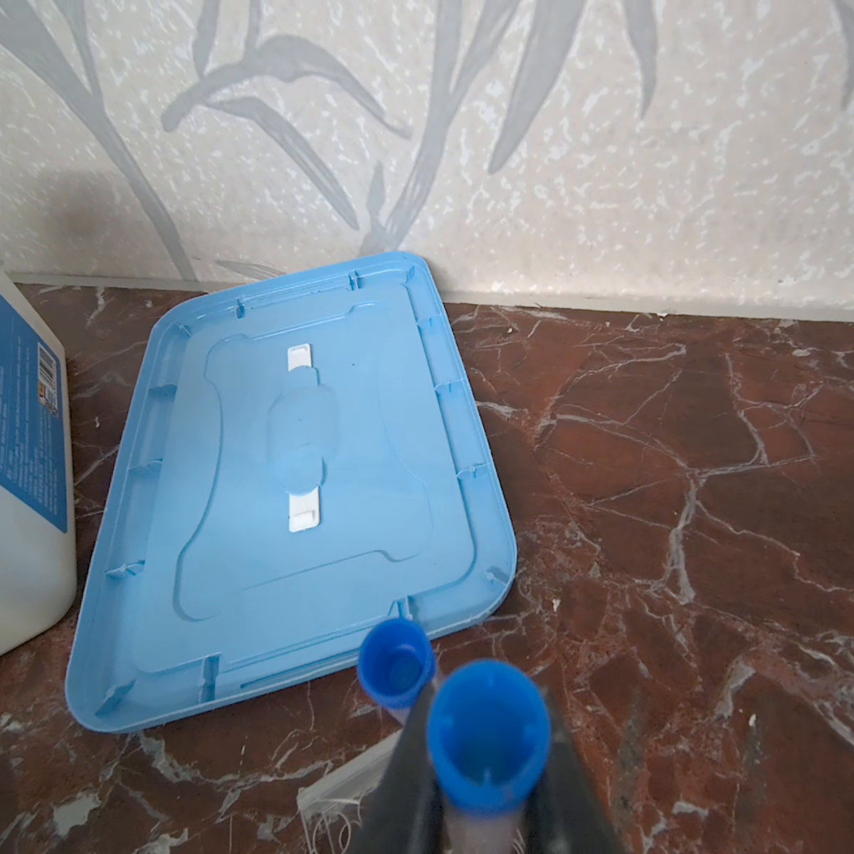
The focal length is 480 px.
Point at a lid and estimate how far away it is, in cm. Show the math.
Position in the image: (307, 511)
Edge pixels: (99, 533), (480, 423)
Span in the image = √((480 - 99)² + (533 - 423)²) = 397 px
Real span ≈ 24.9 cm
Distance = focal length · real span / span in the image = 480 · 24.9 / 397 = 30.1 cm
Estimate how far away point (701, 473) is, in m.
0.31
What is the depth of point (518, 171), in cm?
38.1
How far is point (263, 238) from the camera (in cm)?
47.0
